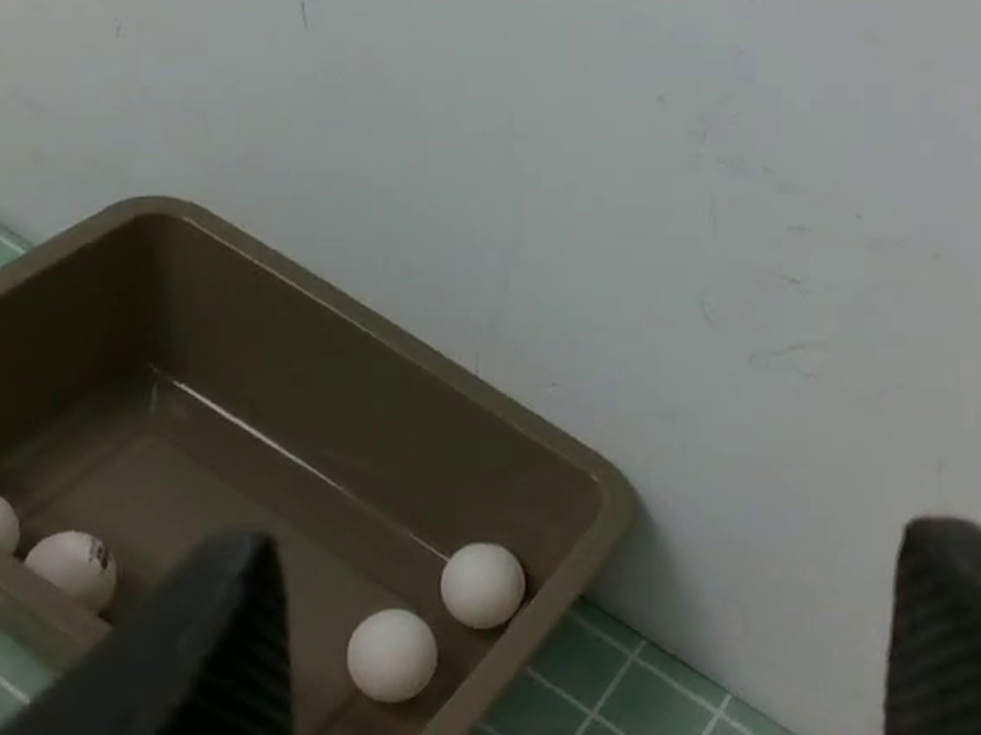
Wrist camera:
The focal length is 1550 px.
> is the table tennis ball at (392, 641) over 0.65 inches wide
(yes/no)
yes
